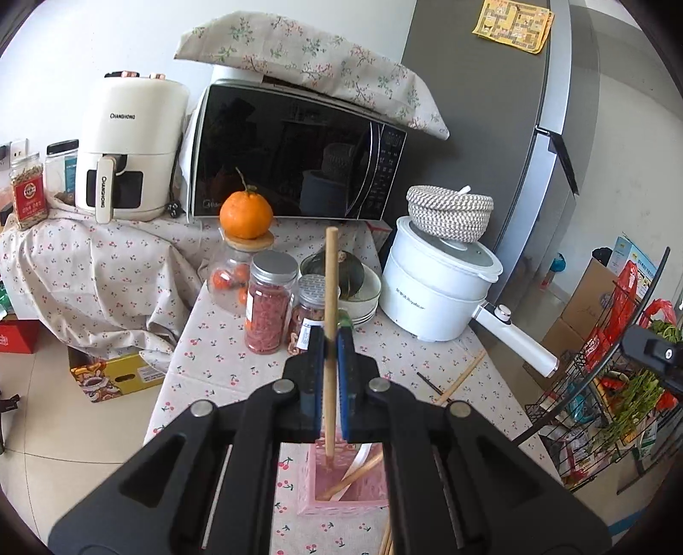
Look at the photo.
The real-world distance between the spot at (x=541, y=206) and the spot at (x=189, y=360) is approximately 74cm.
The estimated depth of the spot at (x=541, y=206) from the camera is 44cm.
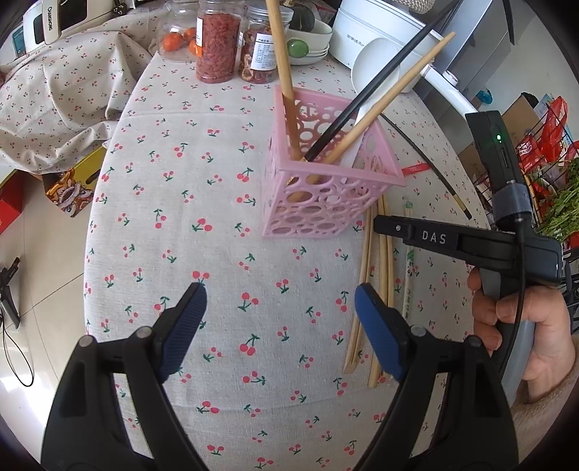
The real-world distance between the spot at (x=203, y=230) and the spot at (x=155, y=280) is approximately 6cm.
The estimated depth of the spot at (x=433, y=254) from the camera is 22cm.
